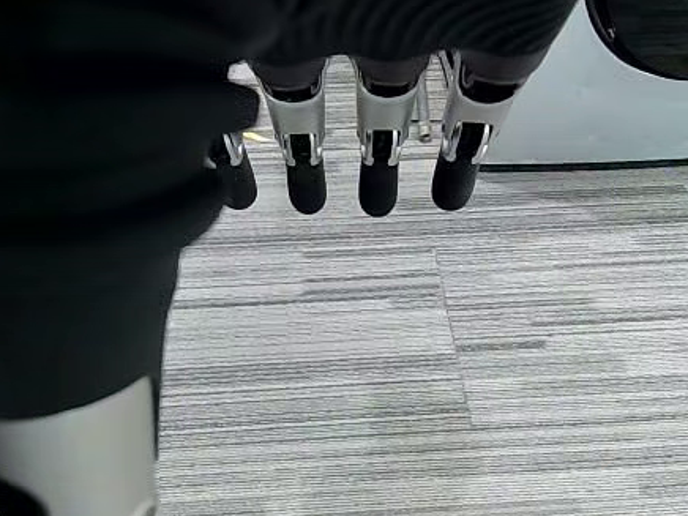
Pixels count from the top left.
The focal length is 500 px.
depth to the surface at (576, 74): 79 cm
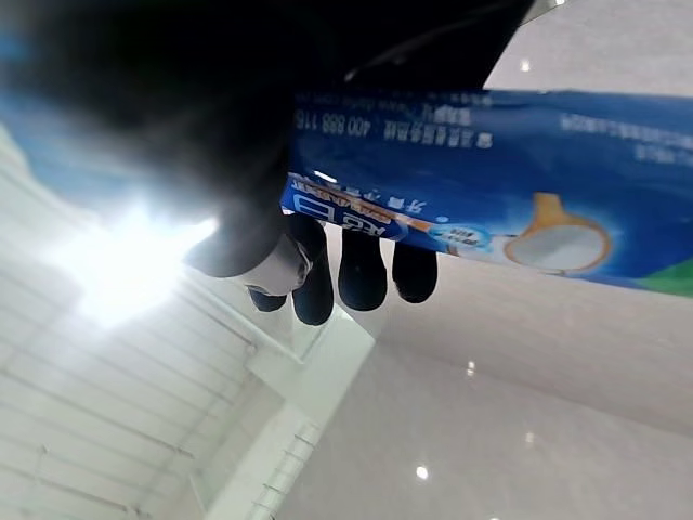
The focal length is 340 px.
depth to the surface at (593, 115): 6 cm
